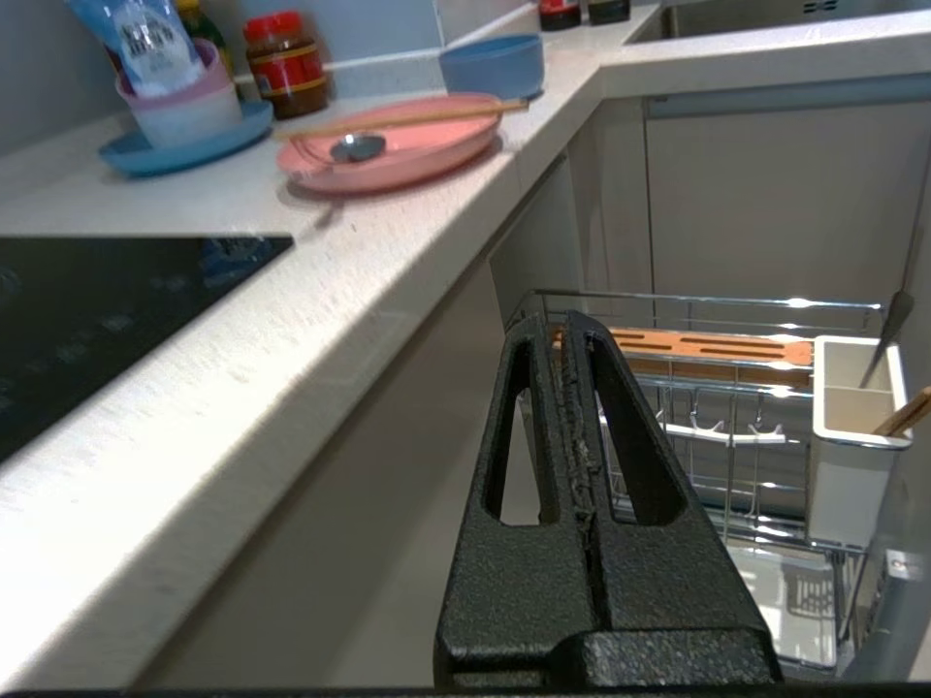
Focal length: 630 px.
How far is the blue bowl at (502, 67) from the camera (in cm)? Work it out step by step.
True span ≈ 10.3 cm
Opposite edges: (442, 73), (544, 64)
Apparent span = √((544 − 442)² + (73 − 64)²) = 102 px
Depth = focal length × true span / apparent span = 630 × 10.3 / 102 = 63.6 cm
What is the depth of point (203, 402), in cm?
29.2
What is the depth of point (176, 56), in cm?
63.8
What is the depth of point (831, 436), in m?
0.56
